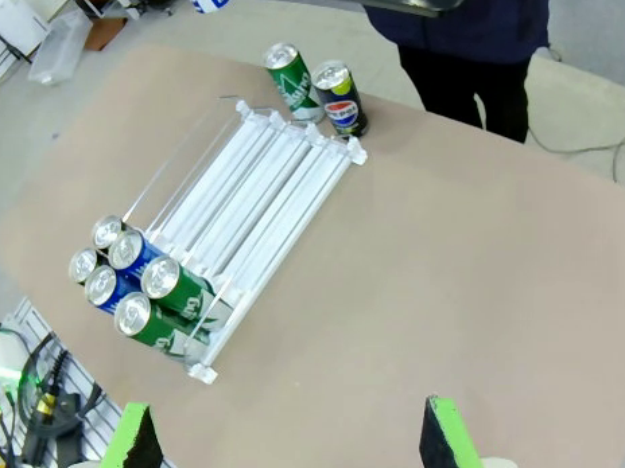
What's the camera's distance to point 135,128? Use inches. Roughly 35.5 inches.
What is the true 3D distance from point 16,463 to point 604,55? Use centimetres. 232.3 centimetres or so.
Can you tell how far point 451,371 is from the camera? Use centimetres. Depth: 51.0 centimetres.
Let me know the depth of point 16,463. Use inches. 31.5 inches.
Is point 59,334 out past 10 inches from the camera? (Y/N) Y
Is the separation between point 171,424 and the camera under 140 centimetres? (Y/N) Y
